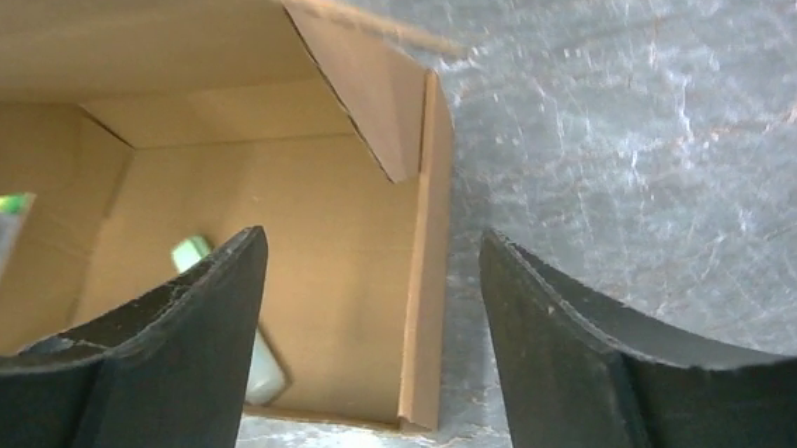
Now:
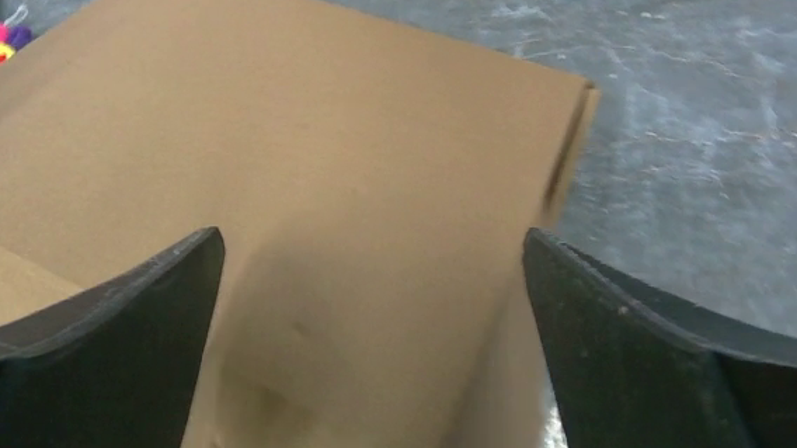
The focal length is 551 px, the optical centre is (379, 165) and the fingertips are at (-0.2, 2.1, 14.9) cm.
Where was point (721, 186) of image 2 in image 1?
[648, 189]
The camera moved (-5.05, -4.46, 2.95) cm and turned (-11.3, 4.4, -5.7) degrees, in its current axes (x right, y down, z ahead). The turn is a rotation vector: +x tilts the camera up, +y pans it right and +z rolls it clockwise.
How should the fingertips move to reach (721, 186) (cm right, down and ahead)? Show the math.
Same point in image 1: (648, 189)
Lens distortion: small
Without the rotation = (648, 189) rotated by (11.3, -4.4, 5.7) degrees = (601, 105)
Shift in x = 601 − 721 = -120 px
Pixels from centre = 601 − 379 = 222 px
Depth = (focal length × move right − pixels from centre × move ahead) / shift = (551 × (-5.05) − 222 × 2.95) / (-120) = (-2782.55 − 654.9) / (-120) = -3437.45 / (-120) = 28.6 cm
Right of the camera ≈ 18.0 cm
Down from the camera ≈ 1.1 cm
Offset = (right, down, depth) − fingertips = (18.0, 1.1, 28.6) − (-0.2, 2.1, 14.9) = (18.2, -1.0, 13.7) cm
Between the fingers? no
